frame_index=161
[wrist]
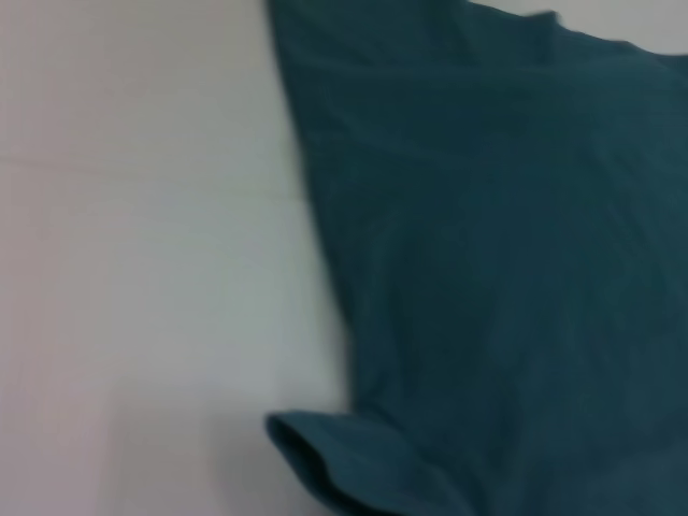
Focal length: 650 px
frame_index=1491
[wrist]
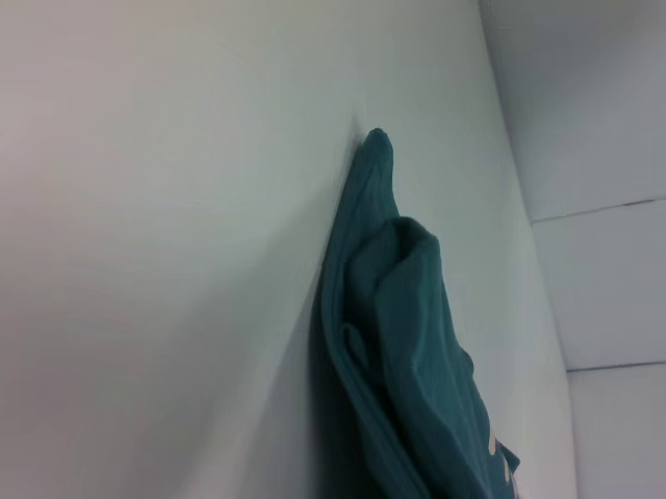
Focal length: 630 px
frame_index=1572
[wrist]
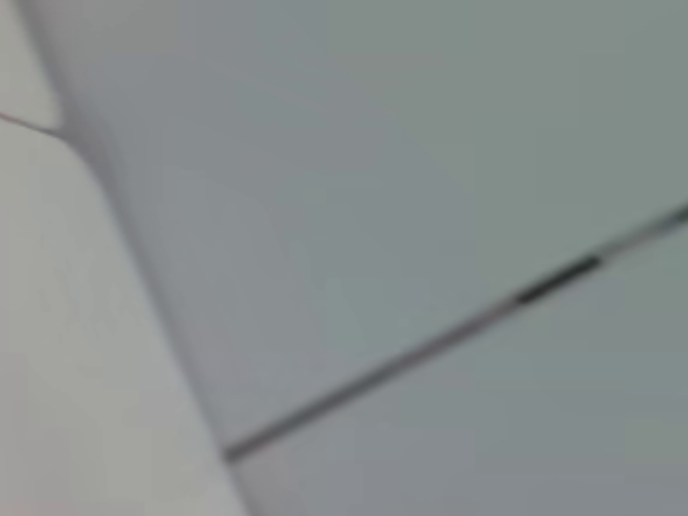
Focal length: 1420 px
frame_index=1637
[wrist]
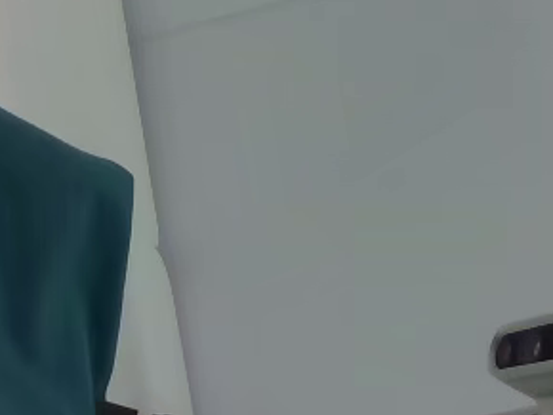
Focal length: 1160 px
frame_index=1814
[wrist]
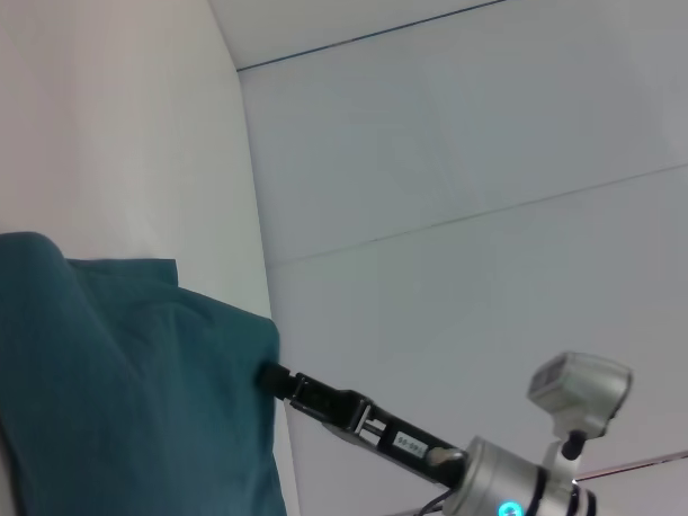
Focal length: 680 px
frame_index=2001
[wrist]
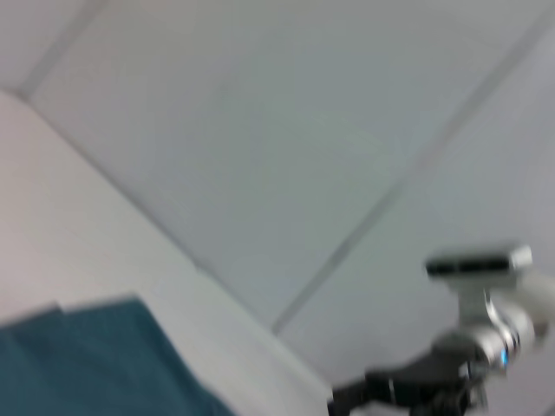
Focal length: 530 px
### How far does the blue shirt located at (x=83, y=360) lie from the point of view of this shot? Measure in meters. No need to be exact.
0.42m

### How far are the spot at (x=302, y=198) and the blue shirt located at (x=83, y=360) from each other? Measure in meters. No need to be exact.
0.53m

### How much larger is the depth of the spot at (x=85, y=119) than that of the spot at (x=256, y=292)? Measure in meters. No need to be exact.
0.15m

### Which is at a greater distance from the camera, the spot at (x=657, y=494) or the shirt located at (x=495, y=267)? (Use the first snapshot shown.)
the shirt located at (x=495, y=267)

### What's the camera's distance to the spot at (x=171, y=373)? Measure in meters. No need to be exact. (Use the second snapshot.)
0.17m

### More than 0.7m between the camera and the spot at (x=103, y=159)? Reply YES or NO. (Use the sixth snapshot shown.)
YES

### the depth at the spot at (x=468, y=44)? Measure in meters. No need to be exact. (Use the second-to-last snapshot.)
1.10m

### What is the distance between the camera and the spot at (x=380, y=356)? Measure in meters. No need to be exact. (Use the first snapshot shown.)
0.31m

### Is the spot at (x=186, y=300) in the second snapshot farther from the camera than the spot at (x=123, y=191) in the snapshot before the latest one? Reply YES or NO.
NO

